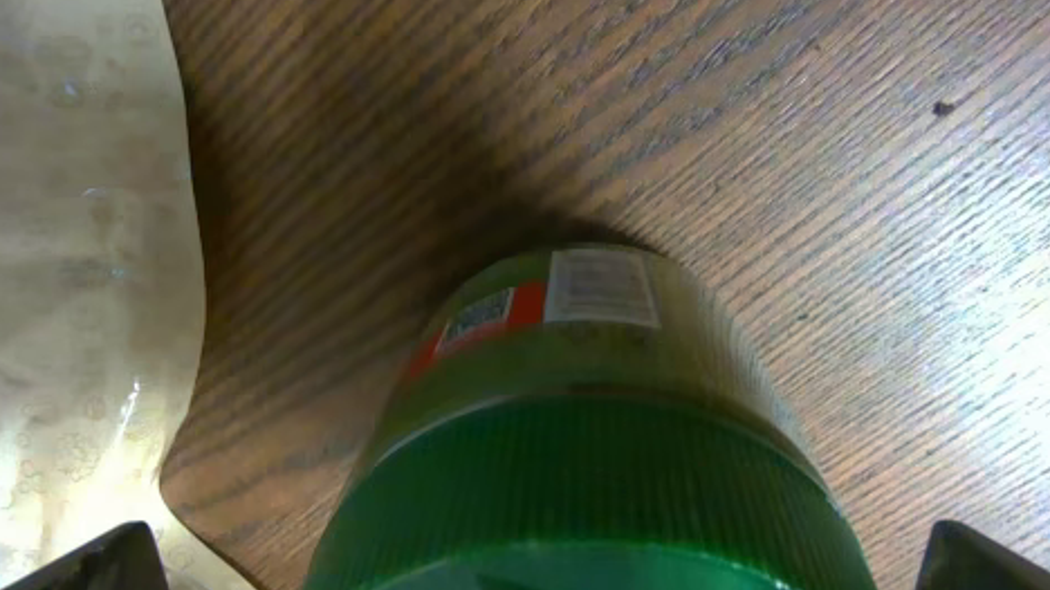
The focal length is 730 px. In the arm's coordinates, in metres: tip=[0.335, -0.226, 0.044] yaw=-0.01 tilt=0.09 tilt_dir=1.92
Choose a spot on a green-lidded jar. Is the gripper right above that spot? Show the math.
Green-lidded jar: pixel (591, 546)
Going straight down, the gripper lands at: (557, 379)
Offset right in the picture ≈ 0.005 m
Offset up in the picture ≈ 0.027 m, ignoring height (the point only appears below the landing spot because of the viewpoint)
Picture right, in the arm's axes = (cos(yaw), sin(yaw)) = (cos(-0.01), sin(-0.01)) = (1.000, -0.010)
Picture up, in the arm's axes = (-sin(yaw), cos(yaw)) = (0.010, 1.000)
Move = offset right * picture right + offset up * picture up = 0.005 * (1.000, -0.010) + 0.027 * (0.010, 1.000) = (0.005, 0.027) m
Target = tip + move = (0.335, -0.226) + (0.005, 0.027) = (0.340, -0.199) m
Distance to move = sqrt(0.005^2 + 0.027^2) = 0.027 m
Lined up (within 0.02 m)? 0.027 >= 0.02, so no
